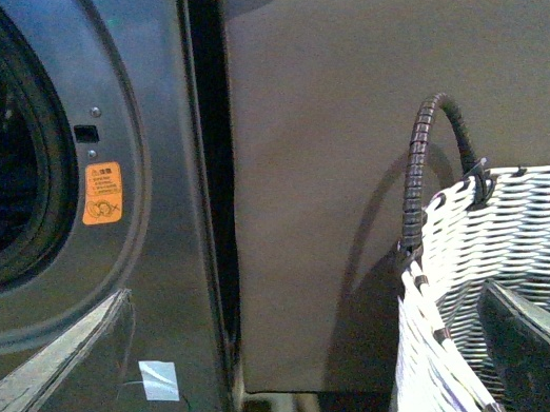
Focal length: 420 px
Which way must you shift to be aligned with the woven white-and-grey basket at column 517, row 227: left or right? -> right
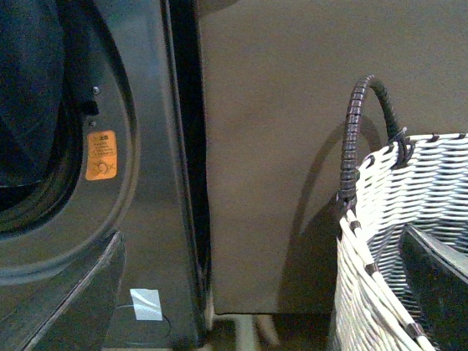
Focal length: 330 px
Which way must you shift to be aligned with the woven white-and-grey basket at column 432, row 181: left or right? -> right
